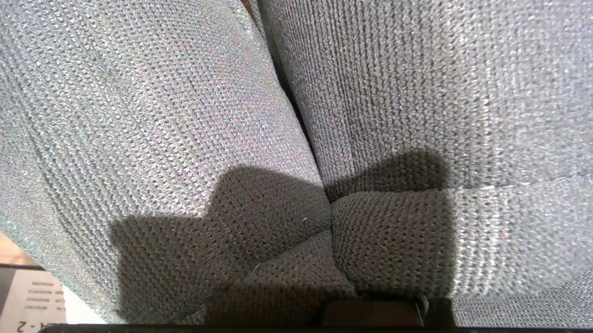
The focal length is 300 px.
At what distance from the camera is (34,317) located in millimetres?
389

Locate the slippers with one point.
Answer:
(296, 139)
